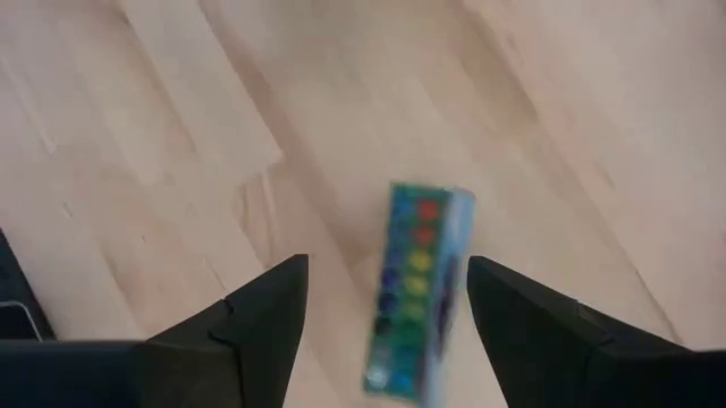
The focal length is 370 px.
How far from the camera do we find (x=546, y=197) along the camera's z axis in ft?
0.686

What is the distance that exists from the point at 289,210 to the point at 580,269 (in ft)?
0.564

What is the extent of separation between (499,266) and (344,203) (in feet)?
0.440

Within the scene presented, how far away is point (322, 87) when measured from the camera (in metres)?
0.226

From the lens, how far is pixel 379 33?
0.730ft

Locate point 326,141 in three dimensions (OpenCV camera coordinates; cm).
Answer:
(-2.1, -4.0, 22.5)

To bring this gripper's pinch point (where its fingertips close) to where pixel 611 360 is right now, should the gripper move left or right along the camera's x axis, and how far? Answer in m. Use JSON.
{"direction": "right", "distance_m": 0.027}

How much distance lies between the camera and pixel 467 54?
8.51 inches

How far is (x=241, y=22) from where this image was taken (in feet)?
0.764

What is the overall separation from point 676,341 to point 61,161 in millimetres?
392

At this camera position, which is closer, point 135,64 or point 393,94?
point 393,94

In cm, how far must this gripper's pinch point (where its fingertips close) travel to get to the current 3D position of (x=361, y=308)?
11.9

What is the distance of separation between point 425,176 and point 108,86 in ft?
0.713

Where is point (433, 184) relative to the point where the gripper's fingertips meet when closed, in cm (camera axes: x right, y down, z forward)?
(3.3, -3.1, 10.7)

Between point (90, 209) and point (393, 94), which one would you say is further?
point (90, 209)

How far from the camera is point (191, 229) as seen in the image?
0.234 meters

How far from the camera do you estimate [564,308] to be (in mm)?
72

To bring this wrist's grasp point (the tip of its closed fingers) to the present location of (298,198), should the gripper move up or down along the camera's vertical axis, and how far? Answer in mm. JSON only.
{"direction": "up", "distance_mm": 23}

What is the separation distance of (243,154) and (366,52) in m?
0.099

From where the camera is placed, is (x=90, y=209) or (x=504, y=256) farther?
(x=90, y=209)

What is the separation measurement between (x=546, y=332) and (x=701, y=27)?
237mm

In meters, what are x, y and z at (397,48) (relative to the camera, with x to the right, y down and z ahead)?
(0.023, -0.095, 0.221)

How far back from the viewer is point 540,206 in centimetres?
20.9

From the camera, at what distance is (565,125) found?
20.9 centimetres

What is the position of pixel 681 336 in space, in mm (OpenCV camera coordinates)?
(176, 71, 199)
